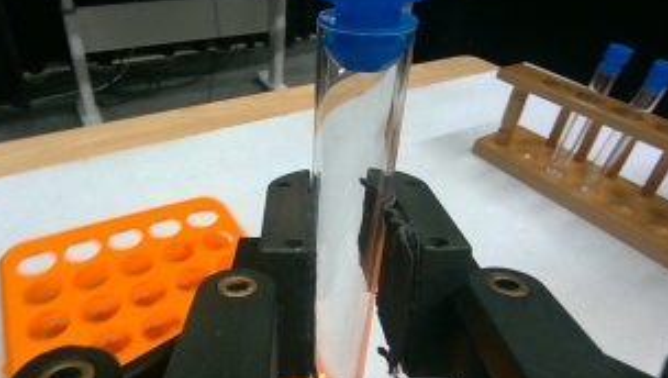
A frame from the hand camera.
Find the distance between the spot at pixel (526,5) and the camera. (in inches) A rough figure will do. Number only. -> 51
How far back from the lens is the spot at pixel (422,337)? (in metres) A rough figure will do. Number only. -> 0.08
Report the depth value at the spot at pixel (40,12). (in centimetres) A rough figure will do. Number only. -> 179
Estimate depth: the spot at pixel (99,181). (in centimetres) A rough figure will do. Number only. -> 37
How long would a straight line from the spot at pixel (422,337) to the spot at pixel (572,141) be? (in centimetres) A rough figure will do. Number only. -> 40
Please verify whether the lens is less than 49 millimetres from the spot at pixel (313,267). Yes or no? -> No
